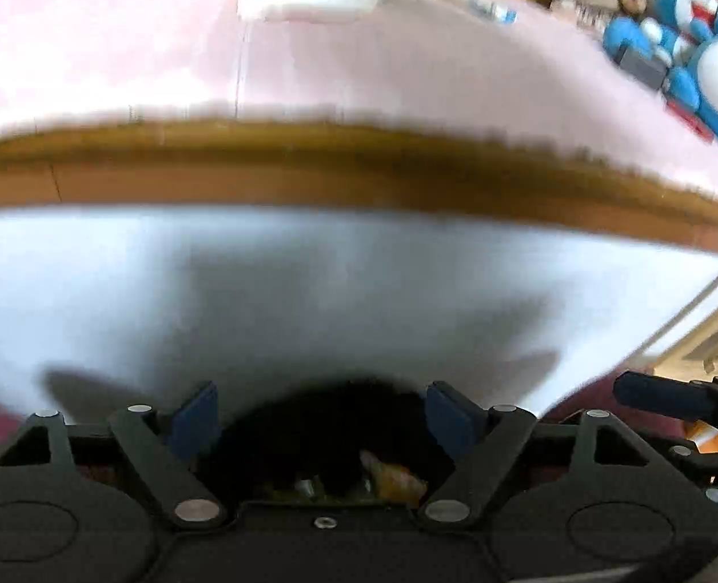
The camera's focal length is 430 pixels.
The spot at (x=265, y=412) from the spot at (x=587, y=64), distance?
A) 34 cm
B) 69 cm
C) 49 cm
C
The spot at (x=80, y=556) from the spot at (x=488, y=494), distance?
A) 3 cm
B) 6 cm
B
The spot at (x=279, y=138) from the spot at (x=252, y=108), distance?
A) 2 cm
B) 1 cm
A
